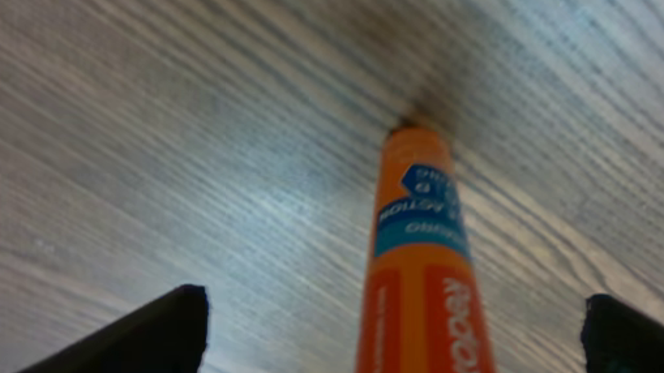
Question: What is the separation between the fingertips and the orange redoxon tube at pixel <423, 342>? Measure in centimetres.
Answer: Something like 1.7 centimetres.

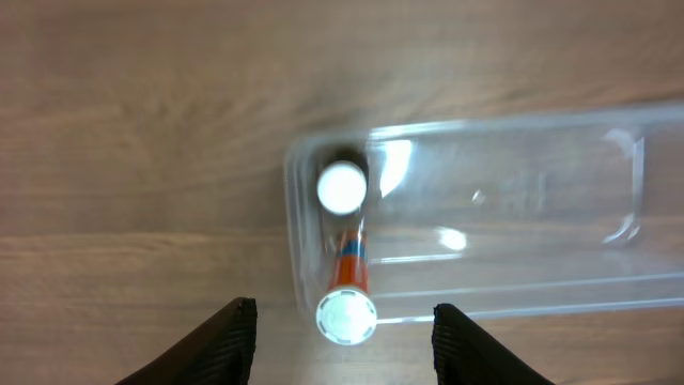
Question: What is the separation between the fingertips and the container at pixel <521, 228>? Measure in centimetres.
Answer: Something like 29.1 centimetres.

